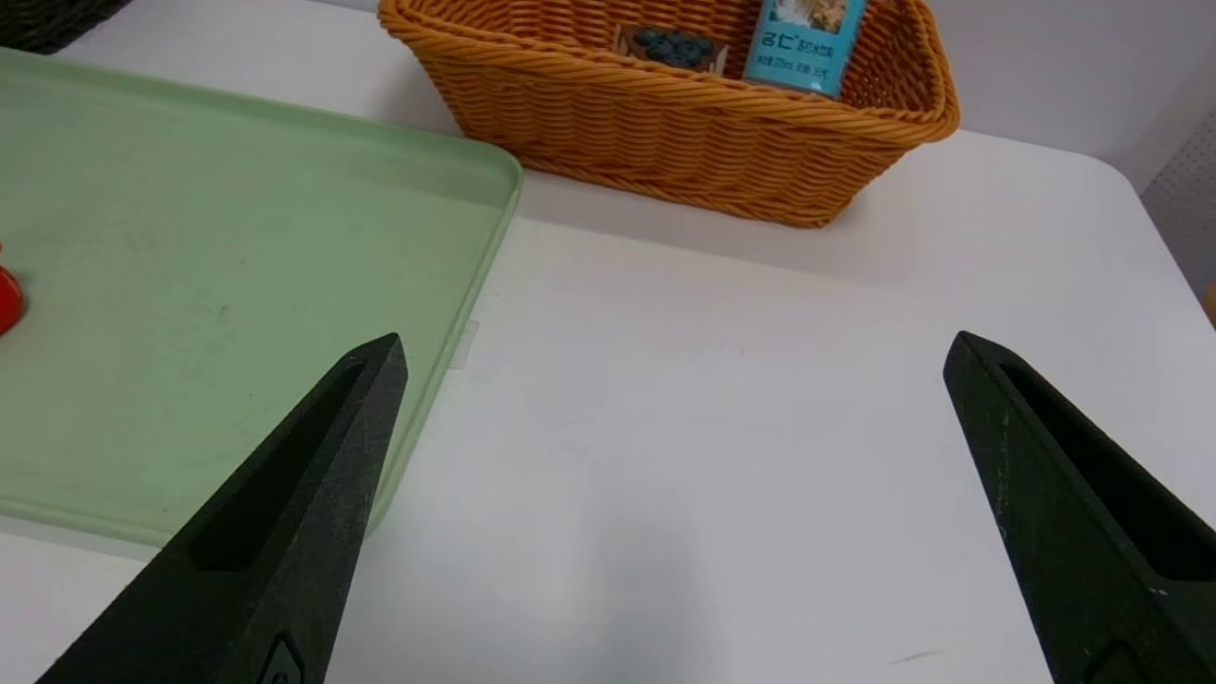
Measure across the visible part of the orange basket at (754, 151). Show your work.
True size ≈ 26.0 cm
Edge pixels: (449, 108), (958, 108)
Apparent size = 958 − 449 = 509 px
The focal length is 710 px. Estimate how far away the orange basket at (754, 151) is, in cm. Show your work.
Depth = focal length × true size ÷ apparent size = 710 × 26.0 ÷ 509 = 36.3 cm
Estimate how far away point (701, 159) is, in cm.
37.6
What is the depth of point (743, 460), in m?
0.298
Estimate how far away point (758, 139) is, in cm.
35.2
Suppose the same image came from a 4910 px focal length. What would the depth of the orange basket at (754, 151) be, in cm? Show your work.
Depth = focal length × true size ÷ apparent size = 4910 × 26.0 ÷ 509 = 250.8 cm
